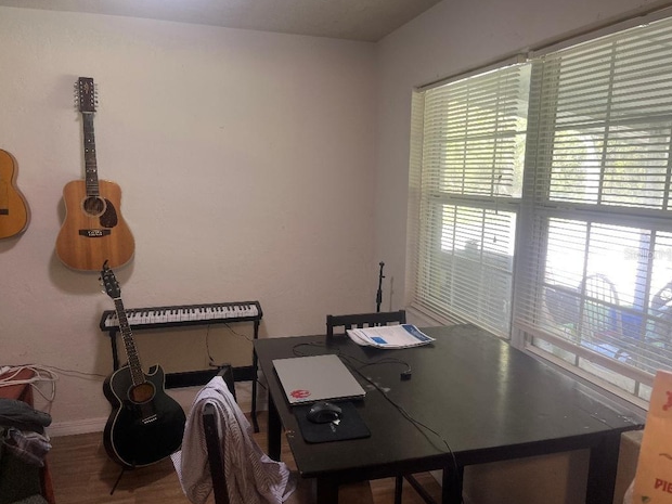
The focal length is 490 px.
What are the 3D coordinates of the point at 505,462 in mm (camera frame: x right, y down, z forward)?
(702, 871, 2035)

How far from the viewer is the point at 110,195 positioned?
2.76 metres

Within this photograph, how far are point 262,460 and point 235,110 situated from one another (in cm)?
217

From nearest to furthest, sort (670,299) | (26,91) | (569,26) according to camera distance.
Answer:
1. (670,299)
2. (569,26)
3. (26,91)

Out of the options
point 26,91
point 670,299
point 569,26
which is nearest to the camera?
point 670,299

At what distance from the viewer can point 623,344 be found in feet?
5.29

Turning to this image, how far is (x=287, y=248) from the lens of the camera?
3246mm

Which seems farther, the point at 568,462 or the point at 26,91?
the point at 26,91

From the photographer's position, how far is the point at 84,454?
2.77 metres

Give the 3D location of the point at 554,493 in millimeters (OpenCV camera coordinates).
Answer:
(781, 864, 1756)

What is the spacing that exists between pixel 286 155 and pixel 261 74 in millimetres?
510

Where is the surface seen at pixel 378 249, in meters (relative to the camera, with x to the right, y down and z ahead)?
(0.29, -0.01, 3.33)

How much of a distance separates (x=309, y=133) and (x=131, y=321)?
1561mm

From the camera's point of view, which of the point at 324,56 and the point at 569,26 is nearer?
the point at 569,26

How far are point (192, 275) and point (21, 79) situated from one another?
140 centimetres

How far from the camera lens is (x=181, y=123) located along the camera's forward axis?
9.63 feet

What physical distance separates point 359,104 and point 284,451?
2.20 m

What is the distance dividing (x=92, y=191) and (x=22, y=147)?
0.45 meters

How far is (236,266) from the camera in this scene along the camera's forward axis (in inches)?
124

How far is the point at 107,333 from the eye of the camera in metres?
2.97

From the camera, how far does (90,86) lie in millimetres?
2706

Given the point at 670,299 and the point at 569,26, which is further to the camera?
the point at 569,26

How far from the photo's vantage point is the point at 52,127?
8.96ft
